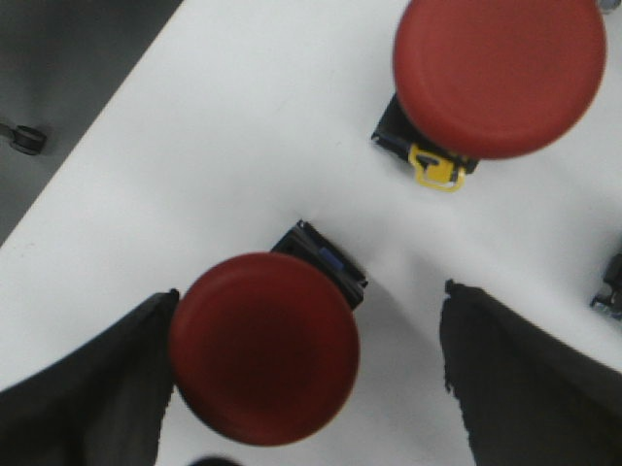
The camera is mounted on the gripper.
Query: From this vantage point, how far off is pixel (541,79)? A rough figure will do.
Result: about 9cm
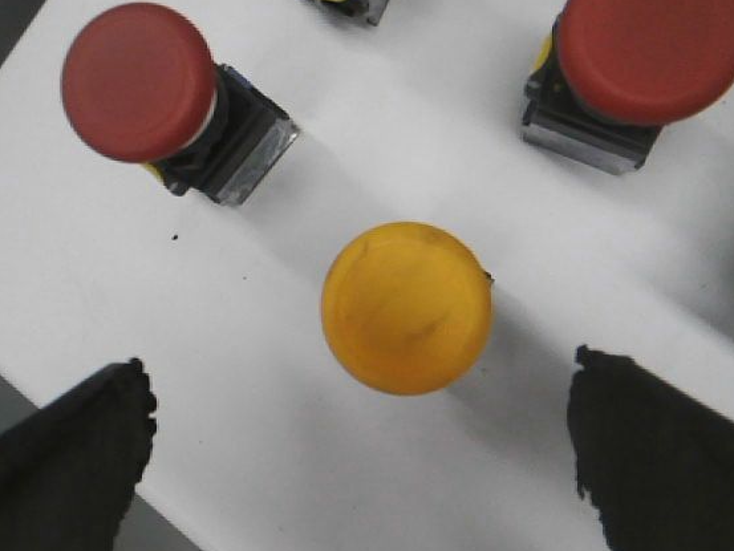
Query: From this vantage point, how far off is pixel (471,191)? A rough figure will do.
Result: about 21cm
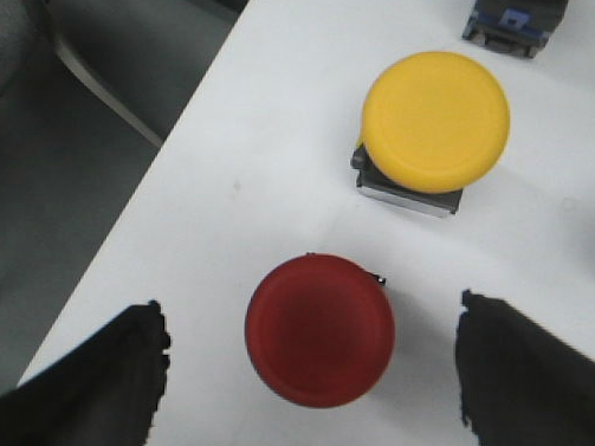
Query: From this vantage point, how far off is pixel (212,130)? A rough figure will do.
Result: about 23cm
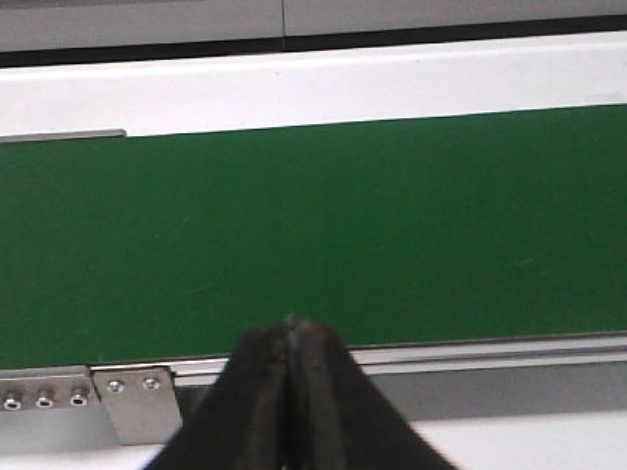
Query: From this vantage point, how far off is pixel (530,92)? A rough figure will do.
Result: about 54cm
